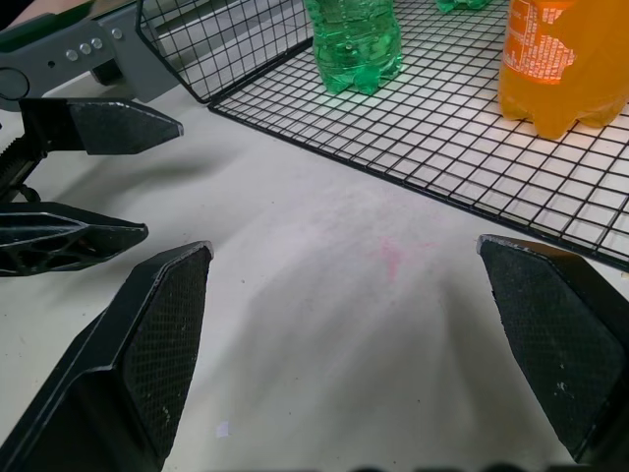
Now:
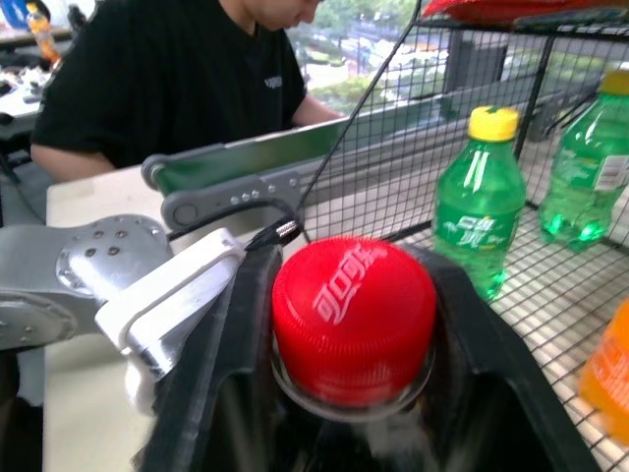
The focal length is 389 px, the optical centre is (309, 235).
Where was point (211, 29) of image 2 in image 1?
out of view
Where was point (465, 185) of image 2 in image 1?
out of view
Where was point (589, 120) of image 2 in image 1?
out of view
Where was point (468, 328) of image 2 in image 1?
on the gripper
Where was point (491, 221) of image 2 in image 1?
out of view
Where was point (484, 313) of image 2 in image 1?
on the gripper
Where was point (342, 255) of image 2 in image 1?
moved
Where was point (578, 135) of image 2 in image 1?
out of view
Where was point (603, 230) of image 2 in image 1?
out of view
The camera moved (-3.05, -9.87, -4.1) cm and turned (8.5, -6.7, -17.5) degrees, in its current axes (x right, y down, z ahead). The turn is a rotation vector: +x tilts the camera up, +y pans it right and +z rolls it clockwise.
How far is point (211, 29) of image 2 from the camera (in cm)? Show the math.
Match in image 1: out of view, so can't triangulate
Estimated depth ~ 66.7 cm
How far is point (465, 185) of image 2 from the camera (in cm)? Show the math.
Match in image 1: out of view, so can't triangulate
Estimated depth ~ 25.6 cm
